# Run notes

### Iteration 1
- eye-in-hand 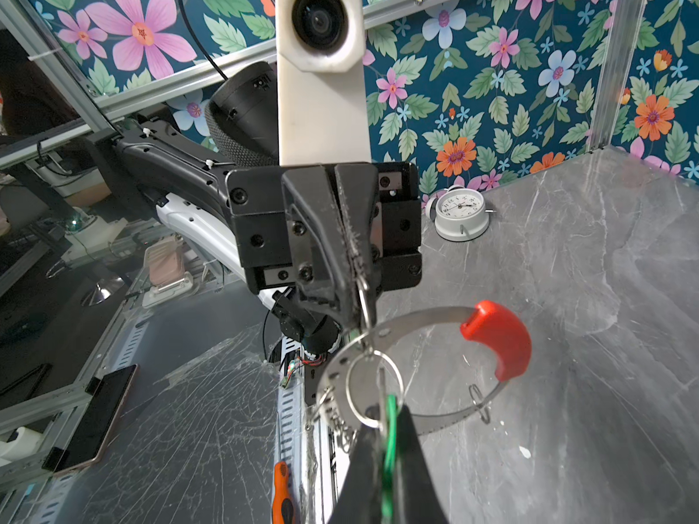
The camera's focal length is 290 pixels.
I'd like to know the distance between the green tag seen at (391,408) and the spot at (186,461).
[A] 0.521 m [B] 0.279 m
A

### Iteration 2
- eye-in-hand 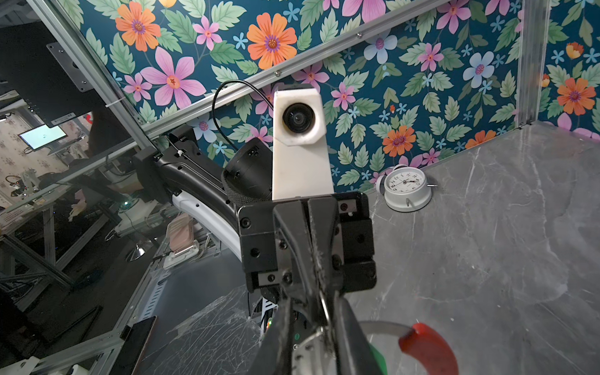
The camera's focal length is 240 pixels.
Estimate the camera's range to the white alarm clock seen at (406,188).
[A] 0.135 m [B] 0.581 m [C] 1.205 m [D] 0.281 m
B
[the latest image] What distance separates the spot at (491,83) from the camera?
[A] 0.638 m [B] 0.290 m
A
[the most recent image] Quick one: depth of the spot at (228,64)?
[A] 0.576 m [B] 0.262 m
A
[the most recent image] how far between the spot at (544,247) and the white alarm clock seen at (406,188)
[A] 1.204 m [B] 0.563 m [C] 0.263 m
C
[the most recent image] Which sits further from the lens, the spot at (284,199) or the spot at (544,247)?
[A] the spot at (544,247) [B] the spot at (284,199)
A
